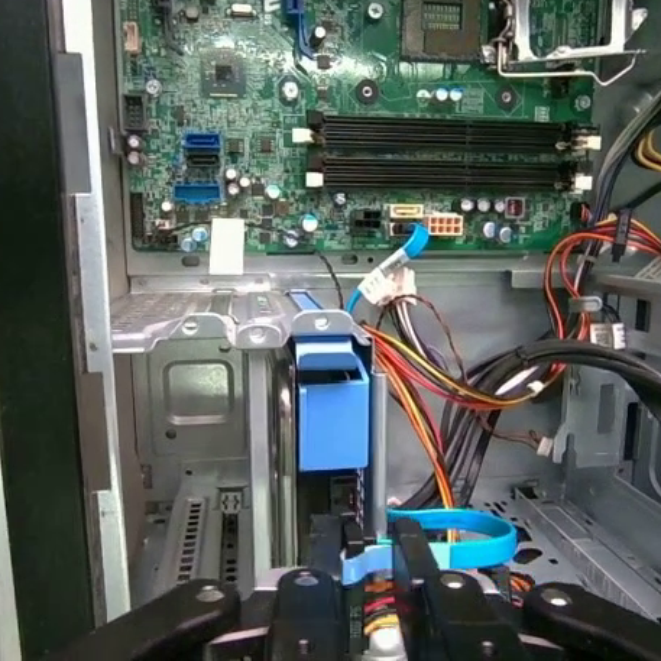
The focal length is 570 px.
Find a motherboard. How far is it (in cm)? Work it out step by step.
Location: (324, 104)
Edge pixels: (122, 109), (589, 109)
Size in pixels = 589 - 122 = 467 px
Real size: about 24.4 cm
Distance = focal length * real size / size in pixels = 570 * 24.4 / 467 = 29.8 cm
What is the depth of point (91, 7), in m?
0.133
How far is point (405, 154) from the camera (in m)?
0.296
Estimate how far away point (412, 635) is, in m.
0.115
